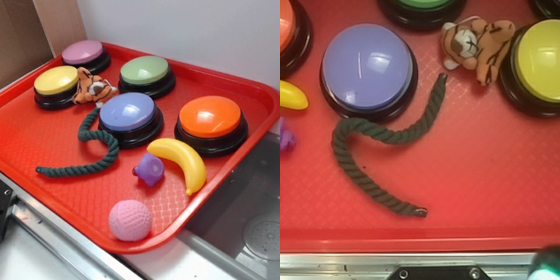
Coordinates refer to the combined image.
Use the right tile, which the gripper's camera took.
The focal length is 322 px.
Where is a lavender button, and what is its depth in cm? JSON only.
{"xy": [369, 65], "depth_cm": 25.9}
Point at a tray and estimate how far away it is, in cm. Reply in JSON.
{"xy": [553, 207], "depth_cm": 29.4}
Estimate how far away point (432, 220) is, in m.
0.291
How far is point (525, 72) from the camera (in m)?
0.264
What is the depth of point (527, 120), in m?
0.297
